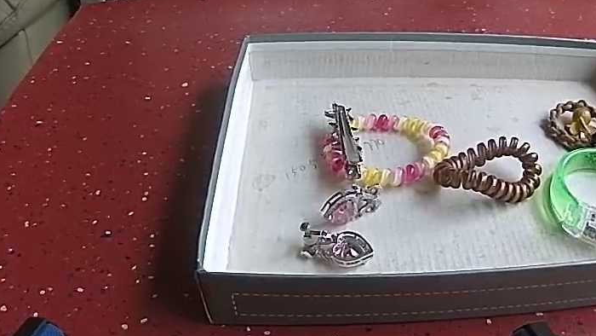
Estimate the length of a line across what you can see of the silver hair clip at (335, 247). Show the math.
True size ≈ 3.4 cm
Endpoints: (302, 241), (373, 254)
Apparent size = √((373 - 302)² + (254 - 241)²) = 72 px
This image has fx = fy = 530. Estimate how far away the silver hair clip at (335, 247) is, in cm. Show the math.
Distance from the camera = focal length × true size / apparent size = 530 × 3.4 / 72 = 25.0 cm
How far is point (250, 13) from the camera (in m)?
0.48
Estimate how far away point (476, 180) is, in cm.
24.8
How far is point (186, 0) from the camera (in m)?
0.52
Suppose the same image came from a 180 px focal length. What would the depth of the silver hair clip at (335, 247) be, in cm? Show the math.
Distance from the camera = focal length × true size / apparent size = 180 × 3.4 / 72 = 8.5 cm
